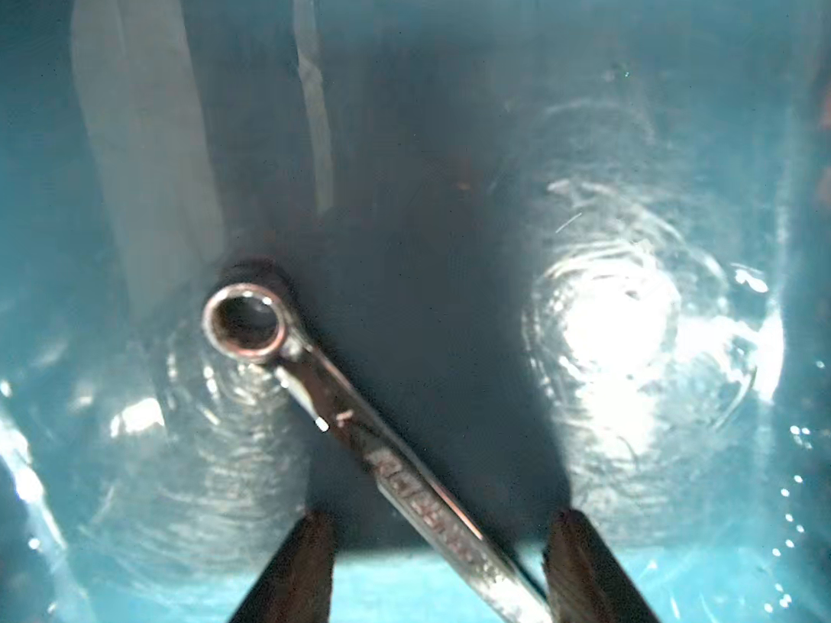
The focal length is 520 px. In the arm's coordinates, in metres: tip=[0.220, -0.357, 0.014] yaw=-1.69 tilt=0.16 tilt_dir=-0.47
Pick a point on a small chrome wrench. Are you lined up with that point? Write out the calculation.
Small chrome wrench: at (388, 465)
Spot straight below the gripper: (443, 535)
Error right in the image ≈ -0.009 m
Error up in the image ≈ 0.016 m
Image right, in the arm's axes = (cos(yaw), sin(yaw)) = (cos(-1.69), sin(-1.69)) = (-0.119, -0.993)
Image up, in the arm's axes = (-sin(yaw), cos(yaw)) = (0.993, -0.119)
Move = error right · image right + error up · image up = -0.009 · (-0.119, -0.993) + 0.016 · (0.993, -0.119) = (0.017, 0.007) m
Target = tip + move = (0.220, -0.357) + (0.017, 0.007) = (0.237, -0.350) m
Distance to move = √(0.017² + 0.007²) = 0.018 m
Lined up (within 0.02 m)? 0.018 < 0.02, so yes
